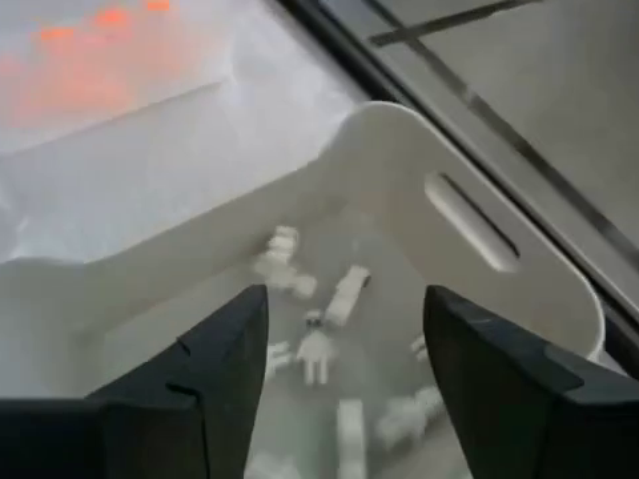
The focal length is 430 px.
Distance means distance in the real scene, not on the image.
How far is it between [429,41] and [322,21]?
1.53m

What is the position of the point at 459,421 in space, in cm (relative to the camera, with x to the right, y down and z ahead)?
(2.9, 3.7, 8.9)

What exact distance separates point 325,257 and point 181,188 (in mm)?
98

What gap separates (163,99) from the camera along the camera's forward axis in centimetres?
29.3

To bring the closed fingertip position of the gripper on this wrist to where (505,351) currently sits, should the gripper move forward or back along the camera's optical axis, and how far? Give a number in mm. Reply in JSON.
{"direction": "back", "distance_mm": 37}

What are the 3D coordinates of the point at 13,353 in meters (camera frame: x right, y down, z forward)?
(-0.145, 0.054, 0.202)

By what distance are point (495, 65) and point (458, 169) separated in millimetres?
1766

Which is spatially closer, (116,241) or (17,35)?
(116,241)

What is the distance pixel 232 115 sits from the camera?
0.30m

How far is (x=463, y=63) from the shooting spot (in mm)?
1680

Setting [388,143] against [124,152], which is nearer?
[388,143]

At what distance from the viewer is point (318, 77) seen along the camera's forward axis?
12.91 inches

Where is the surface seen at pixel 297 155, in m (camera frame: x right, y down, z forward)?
(-0.015, -0.056, 0.287)

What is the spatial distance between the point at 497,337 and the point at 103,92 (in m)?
0.30

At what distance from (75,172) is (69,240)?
47 millimetres

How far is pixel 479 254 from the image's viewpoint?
198 mm

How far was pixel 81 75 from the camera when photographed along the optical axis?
29.6 centimetres

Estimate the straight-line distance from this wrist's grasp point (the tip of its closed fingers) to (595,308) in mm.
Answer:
106

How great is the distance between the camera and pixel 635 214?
142.4cm

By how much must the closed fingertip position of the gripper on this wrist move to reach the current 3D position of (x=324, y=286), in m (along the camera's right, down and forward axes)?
(-0.007, 0.007, 0.125)

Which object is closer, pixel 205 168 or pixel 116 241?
pixel 116 241

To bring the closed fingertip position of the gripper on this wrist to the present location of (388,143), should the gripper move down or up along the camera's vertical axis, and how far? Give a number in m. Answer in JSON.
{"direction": "up", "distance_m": 0.064}

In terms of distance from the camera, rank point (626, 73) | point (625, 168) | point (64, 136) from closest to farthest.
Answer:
point (64, 136), point (625, 168), point (626, 73)

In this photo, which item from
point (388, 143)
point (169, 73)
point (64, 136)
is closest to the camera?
point (388, 143)

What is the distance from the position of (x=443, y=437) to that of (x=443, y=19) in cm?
188.4

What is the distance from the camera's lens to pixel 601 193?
1452mm

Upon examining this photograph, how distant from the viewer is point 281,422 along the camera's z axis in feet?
0.65
